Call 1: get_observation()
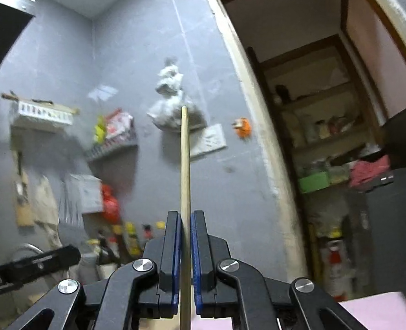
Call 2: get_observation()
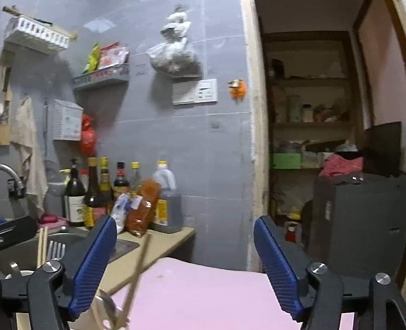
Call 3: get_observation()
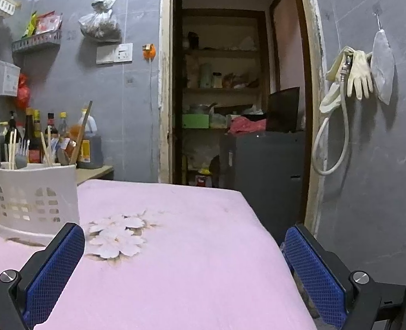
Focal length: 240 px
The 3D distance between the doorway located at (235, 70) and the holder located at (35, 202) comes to 87.9 inches.
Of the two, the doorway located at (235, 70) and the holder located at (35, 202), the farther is the doorway.
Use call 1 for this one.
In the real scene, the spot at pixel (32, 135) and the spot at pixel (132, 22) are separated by 31.3 inches, point to point.
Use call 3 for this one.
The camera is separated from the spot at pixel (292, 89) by 57.0 inches.
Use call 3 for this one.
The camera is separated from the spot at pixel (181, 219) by 18.3 inches.
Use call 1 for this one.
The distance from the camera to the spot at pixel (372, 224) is 34.8 inches.
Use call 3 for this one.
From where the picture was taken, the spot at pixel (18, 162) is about 13.4 inches away.
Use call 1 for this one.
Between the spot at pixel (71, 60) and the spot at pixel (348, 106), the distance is 81.8 inches.
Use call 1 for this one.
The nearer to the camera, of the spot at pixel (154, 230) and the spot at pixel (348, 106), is the spot at pixel (154, 230).
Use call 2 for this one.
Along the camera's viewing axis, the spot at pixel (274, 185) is 78.9 inches out.
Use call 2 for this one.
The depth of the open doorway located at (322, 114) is 73.6 inches.
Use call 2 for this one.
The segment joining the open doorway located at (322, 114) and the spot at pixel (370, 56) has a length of 26.4 inches.
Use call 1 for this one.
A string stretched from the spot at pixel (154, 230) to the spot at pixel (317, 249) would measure 53.3 inches.
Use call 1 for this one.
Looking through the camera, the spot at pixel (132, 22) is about 43.5 inches away.
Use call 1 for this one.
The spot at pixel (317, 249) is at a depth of 65.2 inches.
